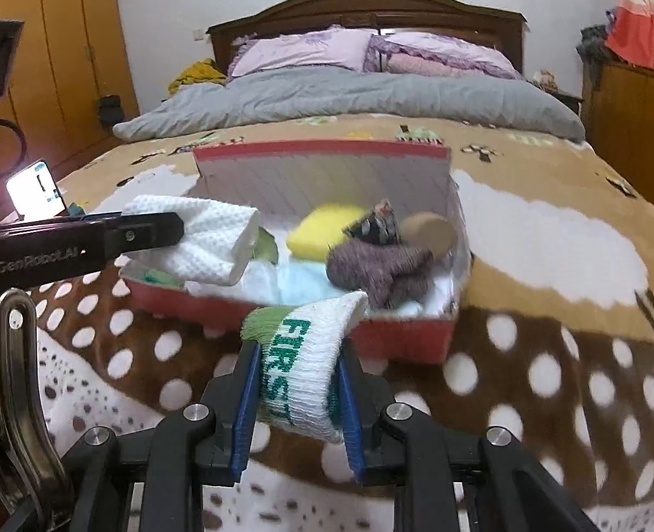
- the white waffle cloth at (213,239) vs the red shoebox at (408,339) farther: the red shoebox
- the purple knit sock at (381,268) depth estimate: 216 mm
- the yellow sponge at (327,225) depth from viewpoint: 300 mm
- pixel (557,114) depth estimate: 703 mm
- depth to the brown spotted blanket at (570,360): 190 mm
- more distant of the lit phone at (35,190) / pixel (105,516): the lit phone at (35,190)
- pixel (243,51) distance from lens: 1490 mm
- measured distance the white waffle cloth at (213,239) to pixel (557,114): 986 mm
